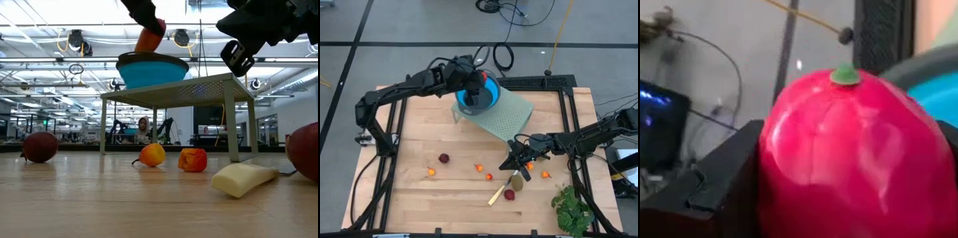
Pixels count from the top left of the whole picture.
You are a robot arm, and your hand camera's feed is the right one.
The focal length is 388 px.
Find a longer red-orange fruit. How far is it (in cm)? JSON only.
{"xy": [855, 171], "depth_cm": 7.6}
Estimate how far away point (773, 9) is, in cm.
229.3
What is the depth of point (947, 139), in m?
0.09
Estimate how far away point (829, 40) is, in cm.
188.3
